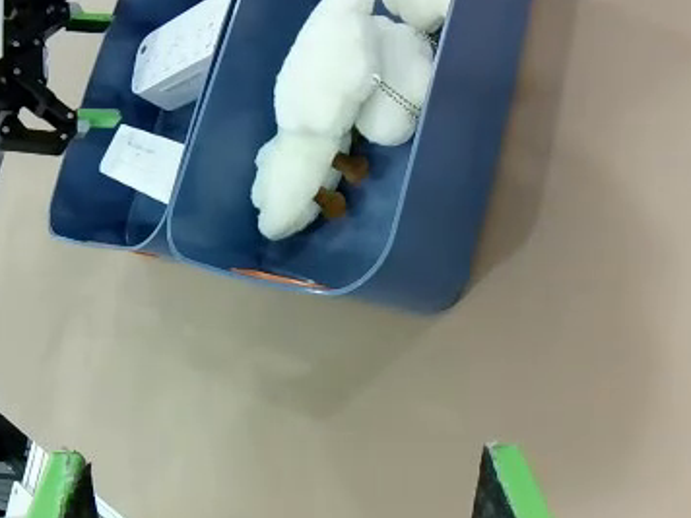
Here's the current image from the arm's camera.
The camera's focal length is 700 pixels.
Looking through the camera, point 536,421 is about 38 centimeters away.
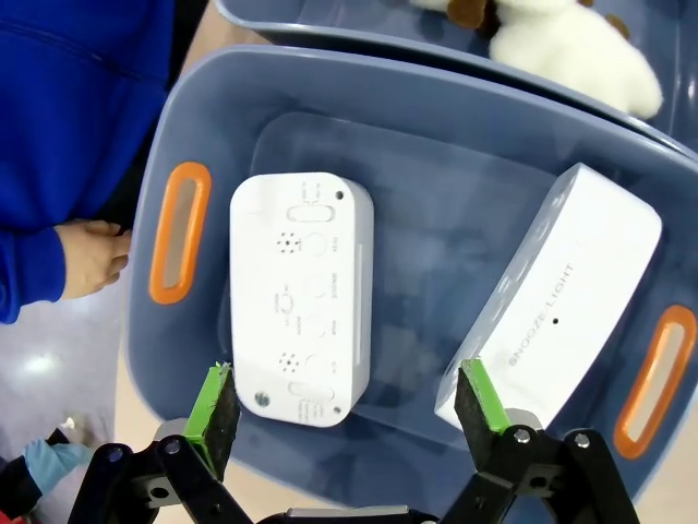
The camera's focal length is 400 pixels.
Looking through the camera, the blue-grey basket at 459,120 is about 18 centimeters away.
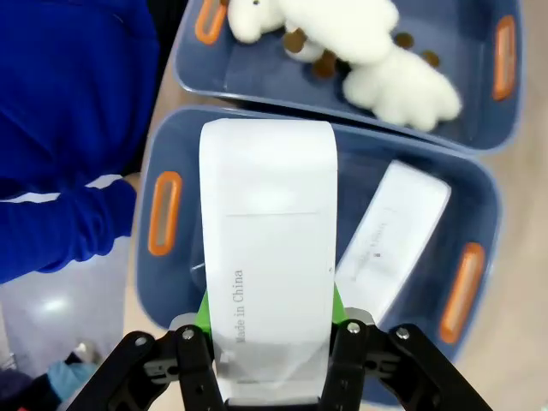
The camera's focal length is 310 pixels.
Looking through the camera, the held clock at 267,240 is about 11 centimeters away.
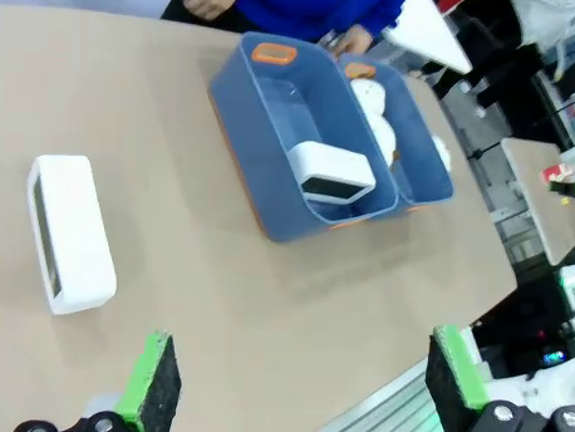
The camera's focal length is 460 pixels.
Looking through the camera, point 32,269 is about 38 centimeters away.
